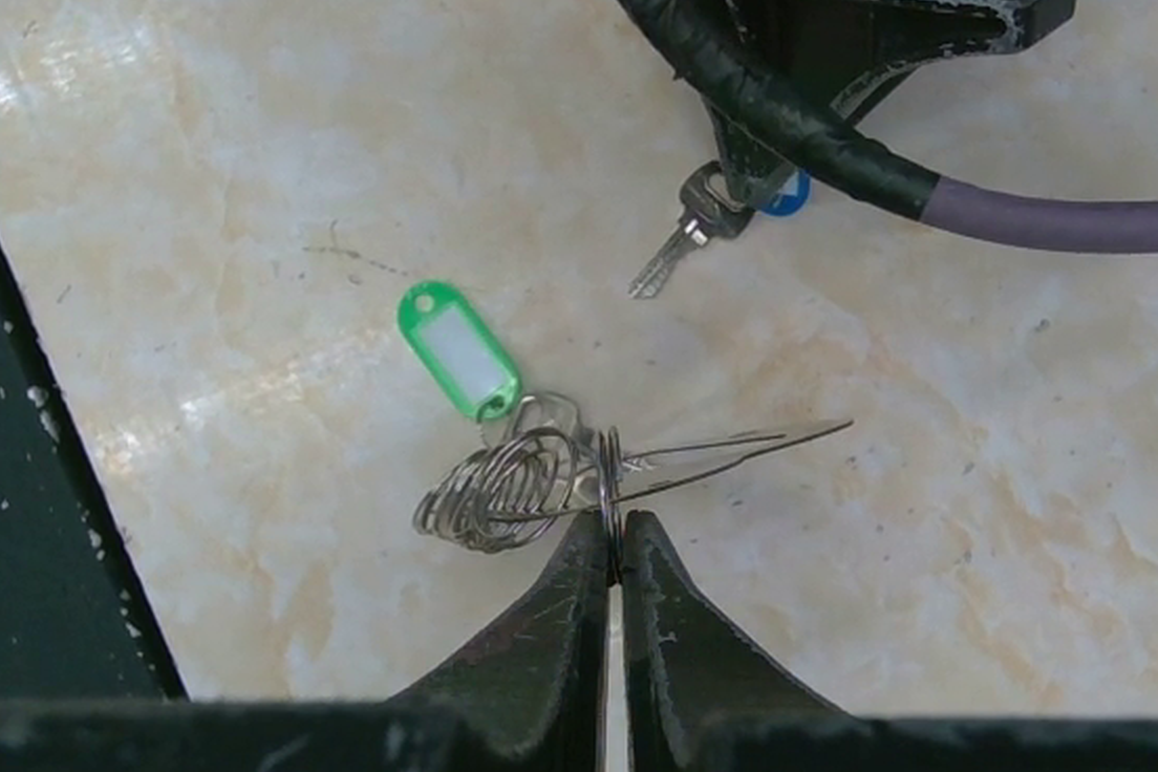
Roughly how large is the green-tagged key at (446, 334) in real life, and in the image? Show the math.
Actual size ≈ 4.9 cm
Opposite edges: (412, 288), (506, 414)
Size in the image = √((506 − 412)² + (414 − 288)²) = 157 px
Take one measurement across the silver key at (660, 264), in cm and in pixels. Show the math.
Actual size ≈ 3.4 cm
Opposite edges: (631, 295), (702, 221)
Size in the image = √((702 − 631)² + (295 − 221)²) = 103 px
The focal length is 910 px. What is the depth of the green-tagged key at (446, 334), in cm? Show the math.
Depth = focal length × actual size ÷ size in the image = 910 × 4.9 ÷ 157 = 28.4 cm
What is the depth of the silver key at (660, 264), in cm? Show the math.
Depth = focal length × actual size ÷ size in the image = 910 × 3.4 ÷ 103 = 30.0 cm
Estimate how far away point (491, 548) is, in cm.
28.7
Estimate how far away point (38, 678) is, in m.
0.266
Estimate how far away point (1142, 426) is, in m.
0.318
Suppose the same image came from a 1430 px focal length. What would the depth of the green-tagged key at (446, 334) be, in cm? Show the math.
Depth = focal length × actual size ÷ size in the image = 1430 × 4.9 ÷ 157 = 44.6 cm
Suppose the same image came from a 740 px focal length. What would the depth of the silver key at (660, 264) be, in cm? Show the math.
Depth = focal length × actual size ÷ size in the image = 740 × 3.4 ÷ 103 = 24.4 cm
